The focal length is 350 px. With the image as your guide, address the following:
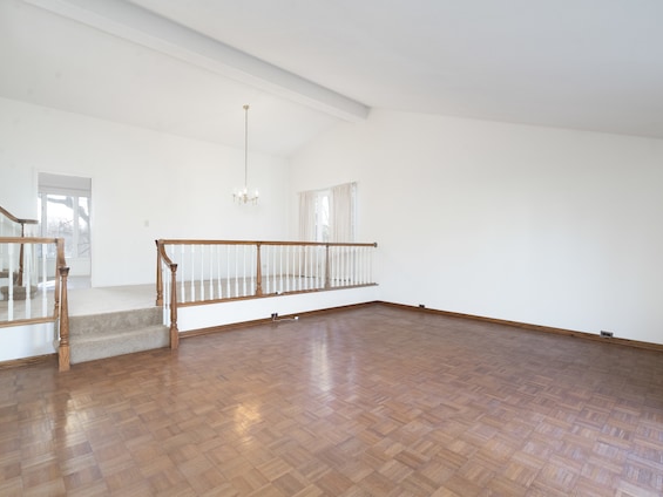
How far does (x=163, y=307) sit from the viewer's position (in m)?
4.37

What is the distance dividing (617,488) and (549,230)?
3.89 meters

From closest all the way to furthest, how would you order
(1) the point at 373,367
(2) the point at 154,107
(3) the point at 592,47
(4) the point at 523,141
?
(3) the point at 592,47 < (1) the point at 373,367 < (4) the point at 523,141 < (2) the point at 154,107

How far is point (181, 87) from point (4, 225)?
3280 millimetres

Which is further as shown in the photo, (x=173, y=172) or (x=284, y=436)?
(x=173, y=172)

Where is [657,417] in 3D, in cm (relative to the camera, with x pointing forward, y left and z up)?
(248, -233, -121)

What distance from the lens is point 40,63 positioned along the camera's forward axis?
4.82 meters

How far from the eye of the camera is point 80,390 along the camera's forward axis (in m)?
2.87

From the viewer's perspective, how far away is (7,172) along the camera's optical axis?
5.50 metres

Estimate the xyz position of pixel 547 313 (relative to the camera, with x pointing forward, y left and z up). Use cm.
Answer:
(499, -309, -93)

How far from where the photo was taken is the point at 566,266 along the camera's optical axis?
15.8 feet

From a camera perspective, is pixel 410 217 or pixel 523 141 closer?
pixel 523 141

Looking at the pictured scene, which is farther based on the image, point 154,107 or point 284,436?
point 154,107

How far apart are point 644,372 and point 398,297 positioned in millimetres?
3828

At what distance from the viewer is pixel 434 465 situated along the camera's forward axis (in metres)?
1.90

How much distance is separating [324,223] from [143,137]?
13.2ft

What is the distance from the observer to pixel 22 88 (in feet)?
17.3

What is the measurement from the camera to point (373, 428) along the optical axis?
2.28 meters

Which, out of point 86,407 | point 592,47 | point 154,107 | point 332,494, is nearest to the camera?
point 332,494

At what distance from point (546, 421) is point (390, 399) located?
1.07 metres

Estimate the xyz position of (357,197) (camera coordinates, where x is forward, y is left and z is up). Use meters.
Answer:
(7.52, -0.55, 1.09)

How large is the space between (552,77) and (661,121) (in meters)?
1.44

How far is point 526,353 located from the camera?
13.0 ft
